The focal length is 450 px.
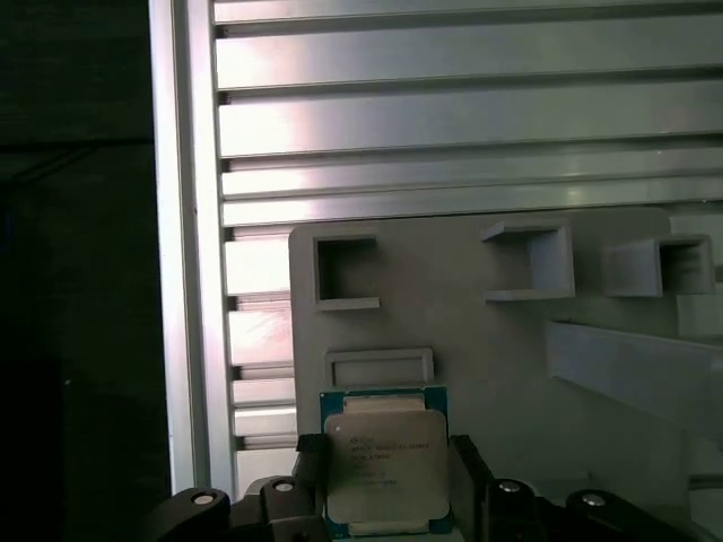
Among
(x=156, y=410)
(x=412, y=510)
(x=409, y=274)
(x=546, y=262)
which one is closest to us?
(x=412, y=510)

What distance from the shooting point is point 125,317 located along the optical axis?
3.569 feet

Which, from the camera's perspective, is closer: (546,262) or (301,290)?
(546,262)

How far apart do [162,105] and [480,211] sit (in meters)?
0.196

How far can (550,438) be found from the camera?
0.821ft

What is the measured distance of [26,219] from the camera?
3.602ft

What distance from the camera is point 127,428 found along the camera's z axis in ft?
3.531

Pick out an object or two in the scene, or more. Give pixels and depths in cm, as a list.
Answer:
- grey fixture (508, 373): 25.1 cm
- cpu (384, 480): 15.2 cm

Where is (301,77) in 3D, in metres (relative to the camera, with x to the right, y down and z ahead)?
(-0.034, -0.116, 0.261)

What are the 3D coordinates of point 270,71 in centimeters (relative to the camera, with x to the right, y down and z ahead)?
(-5.2, -12.0, 26.1)

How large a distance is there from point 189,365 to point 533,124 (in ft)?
0.800

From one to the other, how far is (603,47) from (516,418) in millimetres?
223

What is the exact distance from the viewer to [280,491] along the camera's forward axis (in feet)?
0.356

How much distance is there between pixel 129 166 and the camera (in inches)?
43.46

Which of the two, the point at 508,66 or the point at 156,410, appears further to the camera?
the point at 156,410

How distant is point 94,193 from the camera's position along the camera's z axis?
1.101 meters

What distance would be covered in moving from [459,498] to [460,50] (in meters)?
0.240

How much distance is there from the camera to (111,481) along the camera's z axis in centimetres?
107.3
